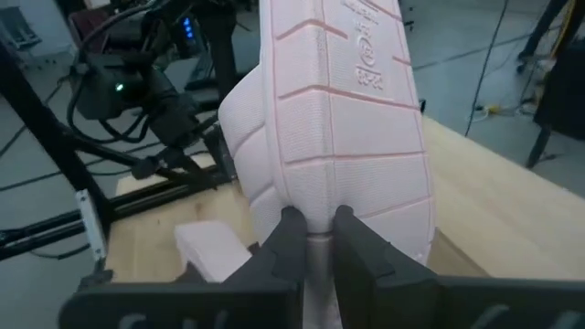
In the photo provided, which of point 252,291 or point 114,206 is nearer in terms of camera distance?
point 252,291

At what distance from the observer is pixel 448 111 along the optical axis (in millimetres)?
2509

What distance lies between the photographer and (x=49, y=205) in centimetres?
220.0

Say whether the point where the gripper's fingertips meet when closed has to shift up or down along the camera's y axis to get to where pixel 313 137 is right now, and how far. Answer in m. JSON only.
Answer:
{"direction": "up", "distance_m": 0.028}

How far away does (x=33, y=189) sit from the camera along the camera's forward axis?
93.94 inches

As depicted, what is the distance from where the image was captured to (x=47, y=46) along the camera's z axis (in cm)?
497.0

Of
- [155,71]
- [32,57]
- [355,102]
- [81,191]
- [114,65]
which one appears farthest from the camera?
[32,57]

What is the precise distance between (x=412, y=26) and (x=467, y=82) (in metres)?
2.118

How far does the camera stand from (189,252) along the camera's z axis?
1.635 feet

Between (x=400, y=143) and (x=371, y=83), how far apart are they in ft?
0.104

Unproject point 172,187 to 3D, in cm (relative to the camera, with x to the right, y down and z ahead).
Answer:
(-30.0, 5.6, 74.9)

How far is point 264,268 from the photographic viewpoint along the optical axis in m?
0.063

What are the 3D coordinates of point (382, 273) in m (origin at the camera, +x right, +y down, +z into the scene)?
(0.019, 0.022, 0.061)

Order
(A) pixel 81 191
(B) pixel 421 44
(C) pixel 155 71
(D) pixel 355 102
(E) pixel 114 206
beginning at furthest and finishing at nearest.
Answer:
1. (B) pixel 421 44
2. (E) pixel 114 206
3. (A) pixel 81 191
4. (C) pixel 155 71
5. (D) pixel 355 102

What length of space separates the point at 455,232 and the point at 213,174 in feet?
1.860

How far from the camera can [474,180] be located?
0.442 m

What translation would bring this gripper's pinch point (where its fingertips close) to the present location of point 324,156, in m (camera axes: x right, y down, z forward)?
(0.001, -0.022, -0.007)

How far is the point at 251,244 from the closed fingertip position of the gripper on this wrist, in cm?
51.0

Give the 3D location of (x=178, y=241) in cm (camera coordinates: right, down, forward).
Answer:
(-20.6, 14.1, 54.5)

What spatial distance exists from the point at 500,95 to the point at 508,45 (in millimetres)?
1340

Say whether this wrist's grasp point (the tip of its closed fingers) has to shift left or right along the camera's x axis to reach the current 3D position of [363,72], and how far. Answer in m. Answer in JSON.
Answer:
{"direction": "right", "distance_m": 0.022}

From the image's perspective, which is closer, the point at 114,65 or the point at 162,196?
the point at 114,65

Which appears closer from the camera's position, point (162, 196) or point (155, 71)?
point (155, 71)

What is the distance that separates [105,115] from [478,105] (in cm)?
283.7

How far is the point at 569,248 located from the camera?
33.6 cm

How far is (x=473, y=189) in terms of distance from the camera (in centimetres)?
42.9

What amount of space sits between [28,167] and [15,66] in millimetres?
2941
